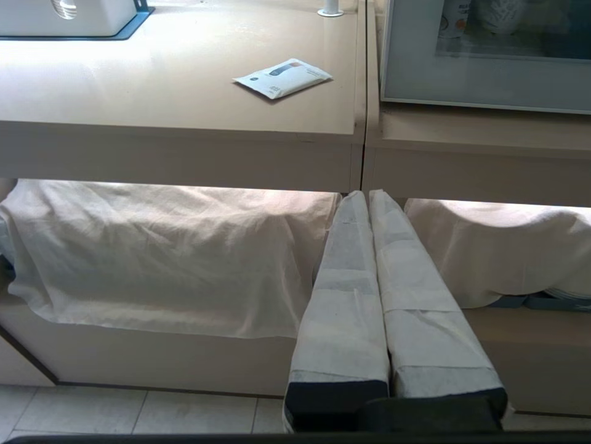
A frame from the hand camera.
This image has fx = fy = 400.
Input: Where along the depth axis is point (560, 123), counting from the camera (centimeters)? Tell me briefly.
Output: Along the camera's viewing axis, point (560, 123) is 52.2 centimeters out.
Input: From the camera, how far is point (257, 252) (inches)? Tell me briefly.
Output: In camera coordinates, point (257, 252) has a depth of 33.2 inches.
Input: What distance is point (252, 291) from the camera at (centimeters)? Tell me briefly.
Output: Point (252, 291) is at a depth of 87.5 centimeters.
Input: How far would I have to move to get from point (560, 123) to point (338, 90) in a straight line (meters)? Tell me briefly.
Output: The real-world distance between point (560, 123) and point (338, 90) is approximately 0.316 meters.
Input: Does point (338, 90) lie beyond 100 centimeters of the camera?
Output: No.
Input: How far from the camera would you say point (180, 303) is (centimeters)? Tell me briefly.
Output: Looking through the camera, point (180, 303) is about 92.0 centimeters away.
